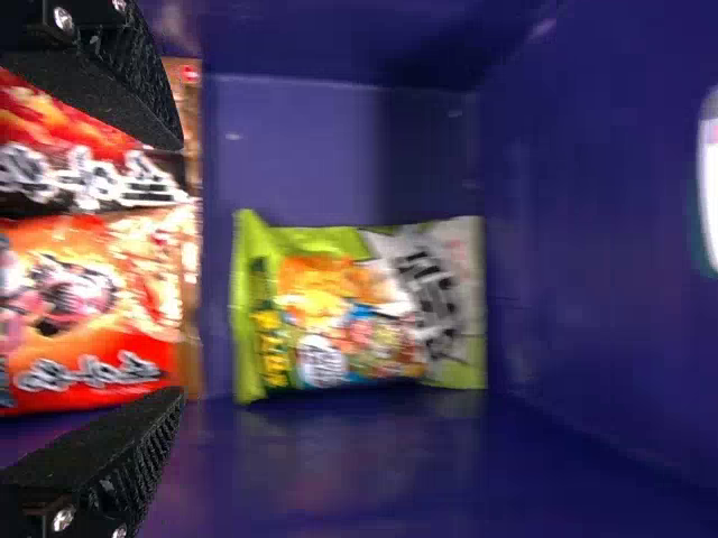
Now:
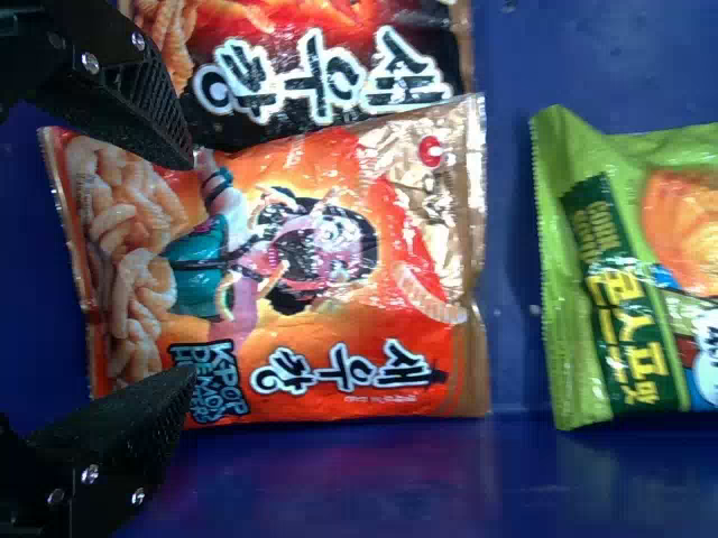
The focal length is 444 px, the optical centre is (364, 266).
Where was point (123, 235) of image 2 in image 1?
out of view
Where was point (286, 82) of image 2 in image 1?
[59, 178]
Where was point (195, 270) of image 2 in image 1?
out of view
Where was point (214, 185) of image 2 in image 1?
out of view
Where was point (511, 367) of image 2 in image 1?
[219, 367]
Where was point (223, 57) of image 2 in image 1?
[9, 155]
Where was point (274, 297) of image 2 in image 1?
[41, 326]
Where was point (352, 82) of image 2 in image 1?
[110, 184]
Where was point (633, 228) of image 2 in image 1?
[276, 288]
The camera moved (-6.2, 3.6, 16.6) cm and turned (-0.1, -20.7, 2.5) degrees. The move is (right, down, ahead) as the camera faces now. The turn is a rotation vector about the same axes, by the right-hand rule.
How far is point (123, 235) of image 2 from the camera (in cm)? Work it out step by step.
Match in image 1: out of view, so can't triangulate
Estimated depth ≈ 21.3 cm
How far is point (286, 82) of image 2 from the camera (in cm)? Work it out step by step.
Match in image 1: (59, 178)
Lens distortion: small
With the camera's turn undone = (59, 178) rotated by (0.1, 20.7, -2.5) degrees = (252, 199)
Parallax in y = 199 − 82 = 117 px
Pixels from centre = 199 − 266 = -67 px
Depth = (focal length × move down − pixels from centre × move ahead) / parallax = (444 × 3.6 − (-67) × 16.6) / 117 = (1598.4 − (-1112.2)) / 117 = 2710.6 / 117 = 23.2 cm
